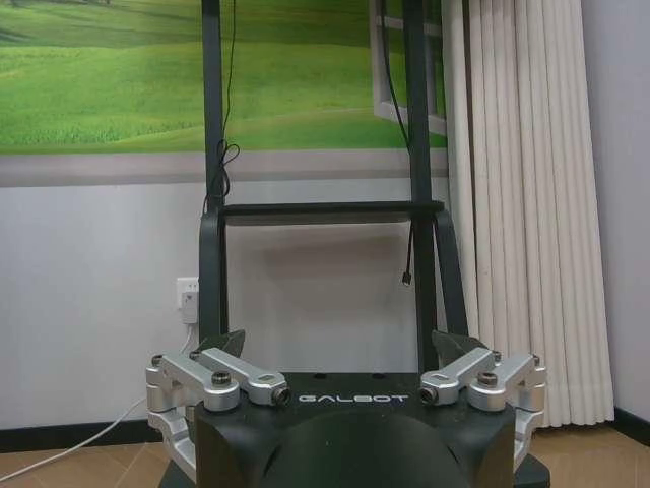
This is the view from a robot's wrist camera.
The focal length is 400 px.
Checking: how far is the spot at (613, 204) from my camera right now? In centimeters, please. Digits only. 100.0
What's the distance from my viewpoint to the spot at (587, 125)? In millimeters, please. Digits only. 1021
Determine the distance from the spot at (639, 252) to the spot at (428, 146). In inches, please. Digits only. 22.1
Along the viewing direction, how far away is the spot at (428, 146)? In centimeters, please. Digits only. 100.9
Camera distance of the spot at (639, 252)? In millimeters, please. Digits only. 938
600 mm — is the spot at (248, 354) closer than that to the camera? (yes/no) no
